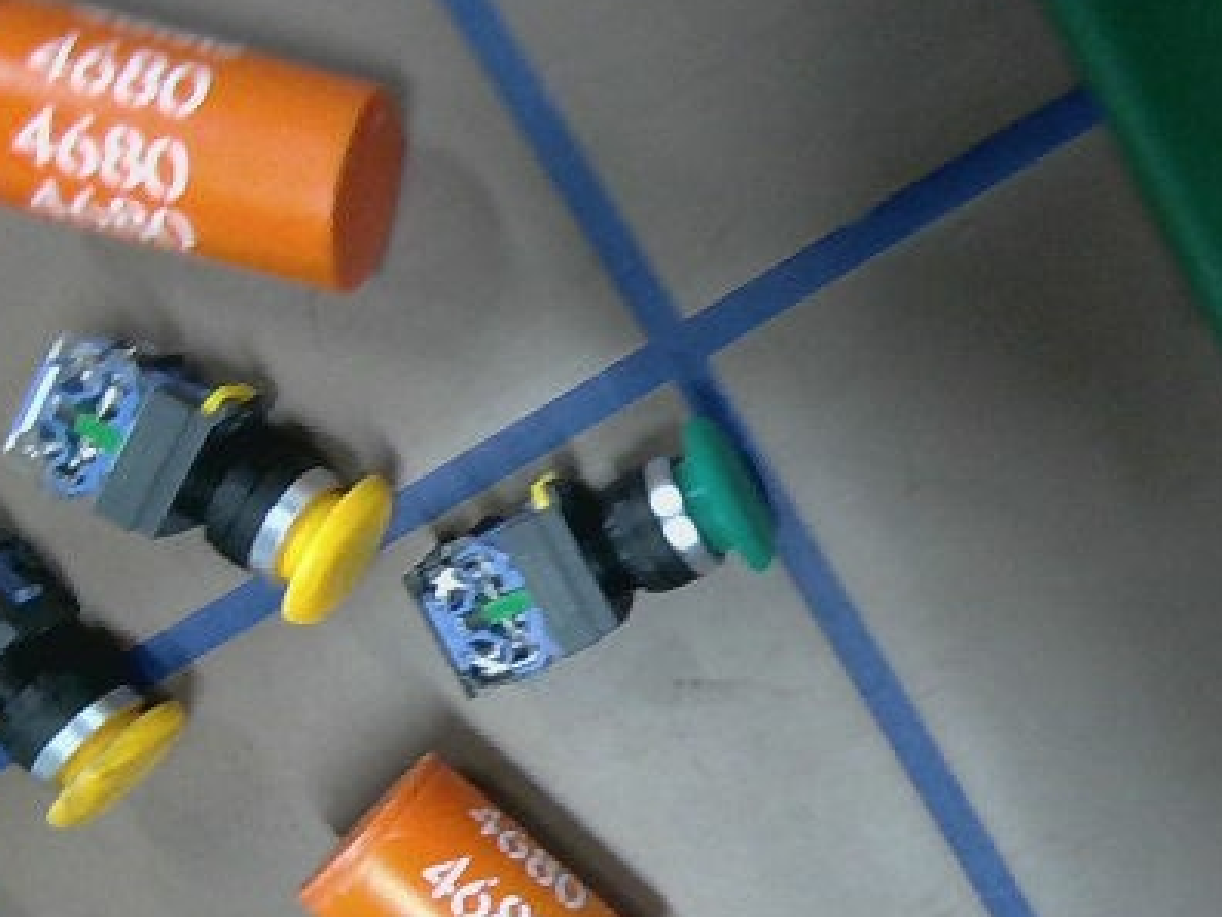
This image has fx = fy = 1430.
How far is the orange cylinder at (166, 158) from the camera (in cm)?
29.1
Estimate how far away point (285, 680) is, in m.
0.35
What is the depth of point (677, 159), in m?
0.33
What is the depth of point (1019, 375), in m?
0.34
